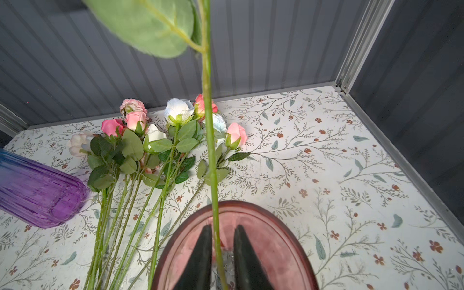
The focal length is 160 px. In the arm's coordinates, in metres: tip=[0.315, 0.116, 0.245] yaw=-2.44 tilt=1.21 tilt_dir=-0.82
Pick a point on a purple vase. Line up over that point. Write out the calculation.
Purple vase: pixel (37, 193)
Where the gripper would land: (242, 276)
Error right in the picture ≈ -0.366 m
Error up in the picture ≈ 0.114 m
Picture right, in the arm's axes = (cos(yaw), sin(yaw)) = (cos(-2.44), sin(-2.44)) = (-0.764, -0.645)
Picture up, in the arm's axes = (-sin(yaw), cos(yaw)) = (0.645, -0.764)
Move = error right * picture right + error up * picture up = -0.366 * (-0.764, -0.645) + 0.114 * (0.645, -0.764) = (0.353, 0.149) m
New position = tip + move = (0.315, 0.116) + (0.353, 0.149) = (0.668, 0.265) m
Length of the move = sqrt(0.353^2 + 0.149^2) = 0.383 m
Already lined up (within 0.02 m)? 0.383 >= 0.02, so no
